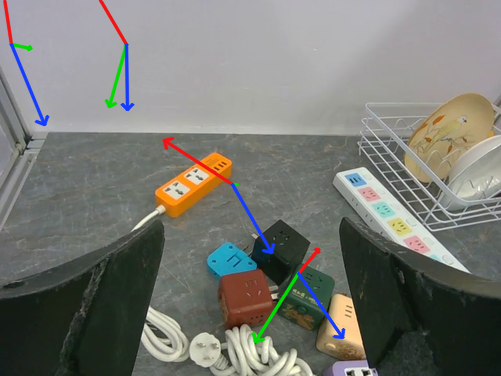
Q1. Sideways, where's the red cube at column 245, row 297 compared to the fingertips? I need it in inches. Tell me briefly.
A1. Something like 0.4 inches to the left.

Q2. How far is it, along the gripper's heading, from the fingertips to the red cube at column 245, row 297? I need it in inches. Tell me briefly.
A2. I'd say 2.2 inches.

